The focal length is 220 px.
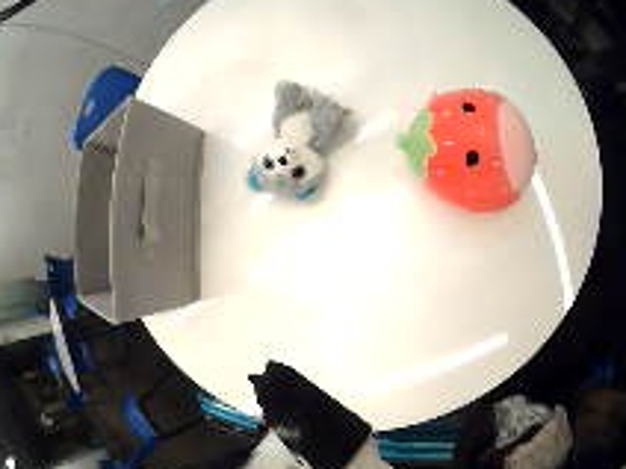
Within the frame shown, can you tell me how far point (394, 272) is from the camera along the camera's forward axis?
25.9 centimetres

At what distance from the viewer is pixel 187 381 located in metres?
1.50

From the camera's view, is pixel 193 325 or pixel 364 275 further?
pixel 193 325

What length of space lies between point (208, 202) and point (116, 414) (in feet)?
15.96

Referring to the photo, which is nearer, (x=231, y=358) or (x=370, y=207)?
(x=370, y=207)

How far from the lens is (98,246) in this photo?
0.35 m

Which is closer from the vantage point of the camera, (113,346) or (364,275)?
(364,275)

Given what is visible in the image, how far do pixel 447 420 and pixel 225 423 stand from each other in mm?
511

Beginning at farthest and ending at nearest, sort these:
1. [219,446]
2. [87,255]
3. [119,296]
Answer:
1. [219,446]
2. [87,255]
3. [119,296]

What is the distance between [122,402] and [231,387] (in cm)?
393.6

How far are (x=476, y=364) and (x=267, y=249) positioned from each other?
0.32 m

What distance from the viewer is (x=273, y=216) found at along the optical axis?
32.1 cm

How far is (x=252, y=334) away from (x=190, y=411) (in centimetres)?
214.9

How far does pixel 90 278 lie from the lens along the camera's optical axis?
0.32 meters

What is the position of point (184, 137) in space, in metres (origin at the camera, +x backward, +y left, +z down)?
(-0.332, 0.212, -0.173)

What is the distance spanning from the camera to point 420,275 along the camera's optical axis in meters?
0.25

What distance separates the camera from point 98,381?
7.685 feet

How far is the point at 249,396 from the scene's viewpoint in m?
0.32

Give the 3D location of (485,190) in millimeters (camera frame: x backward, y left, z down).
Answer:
(-162, -145, -41)

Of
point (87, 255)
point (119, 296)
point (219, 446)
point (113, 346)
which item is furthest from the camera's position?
point (113, 346)

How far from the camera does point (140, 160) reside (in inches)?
10.13

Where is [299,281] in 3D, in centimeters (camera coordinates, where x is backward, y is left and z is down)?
(-30.1, 1.8, 6.4)

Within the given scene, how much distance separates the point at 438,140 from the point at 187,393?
235.4cm
